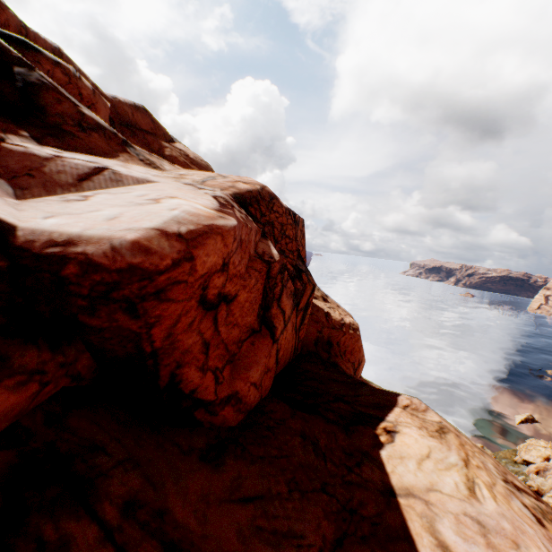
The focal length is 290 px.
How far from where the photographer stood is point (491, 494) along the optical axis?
694 cm

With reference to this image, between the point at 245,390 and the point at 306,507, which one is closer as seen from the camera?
the point at 306,507

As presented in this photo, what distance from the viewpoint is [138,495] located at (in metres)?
5.05

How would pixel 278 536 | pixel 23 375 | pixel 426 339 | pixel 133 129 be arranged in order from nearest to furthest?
pixel 23 375 < pixel 278 536 < pixel 133 129 < pixel 426 339

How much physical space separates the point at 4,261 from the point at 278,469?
23.9 feet

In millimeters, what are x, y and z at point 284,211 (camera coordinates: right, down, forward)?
(402, -3106, 13778)

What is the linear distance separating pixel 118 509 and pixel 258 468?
3083mm

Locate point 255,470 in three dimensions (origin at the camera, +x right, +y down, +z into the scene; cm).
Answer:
(-47, 453, 665)

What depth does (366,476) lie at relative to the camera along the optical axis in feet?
23.7

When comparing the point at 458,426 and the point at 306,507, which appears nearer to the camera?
the point at 306,507

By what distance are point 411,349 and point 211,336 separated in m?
64.9

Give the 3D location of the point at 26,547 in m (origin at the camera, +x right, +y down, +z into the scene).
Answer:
(-3.18, 3.46, 3.58)

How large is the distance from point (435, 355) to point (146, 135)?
6475 centimetres

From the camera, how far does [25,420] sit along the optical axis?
193 inches

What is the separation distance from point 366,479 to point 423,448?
2.18 metres

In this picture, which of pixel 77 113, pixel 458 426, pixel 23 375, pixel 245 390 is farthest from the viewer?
pixel 458 426

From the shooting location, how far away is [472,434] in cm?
3527

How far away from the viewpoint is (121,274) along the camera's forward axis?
5168 mm

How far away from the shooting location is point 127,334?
5.73 m

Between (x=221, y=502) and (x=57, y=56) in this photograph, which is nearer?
(x=221, y=502)

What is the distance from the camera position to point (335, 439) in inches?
326

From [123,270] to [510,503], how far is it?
10.4m

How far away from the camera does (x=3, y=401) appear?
4.41 meters
